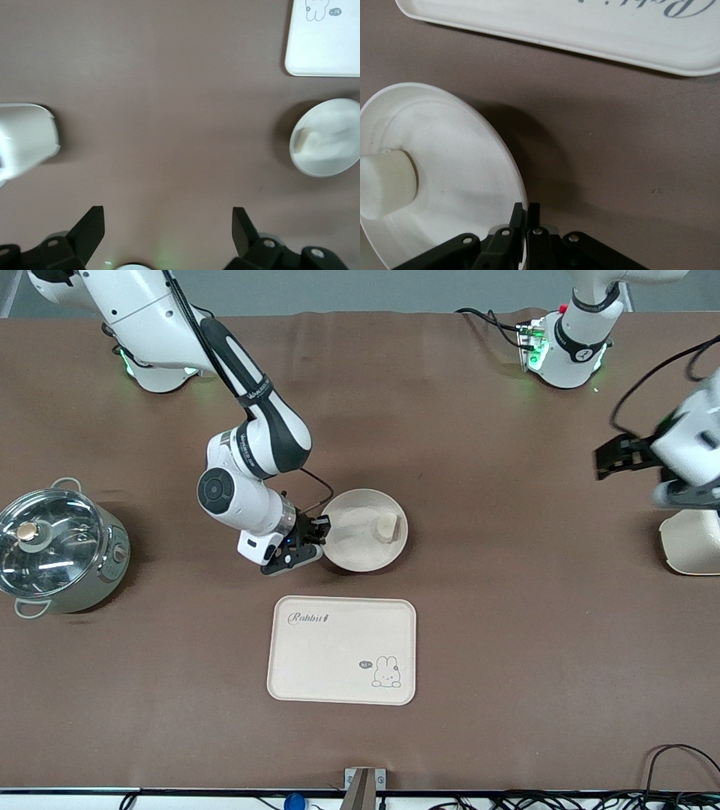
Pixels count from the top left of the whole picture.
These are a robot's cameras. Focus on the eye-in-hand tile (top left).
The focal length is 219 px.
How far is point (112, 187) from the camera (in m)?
0.60
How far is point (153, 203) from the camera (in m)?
0.62
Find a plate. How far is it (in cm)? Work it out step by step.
Pixel: (332, 152)
Edge pixels: (324, 102), (324, 176)
Span in pixels = 176 - 102 = 74 px
Actual span ≈ 19.9 cm
Distance = focal length * actual span / span in pixels = 219 * 19.9 / 74 = 58.9 cm
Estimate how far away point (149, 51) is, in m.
0.50
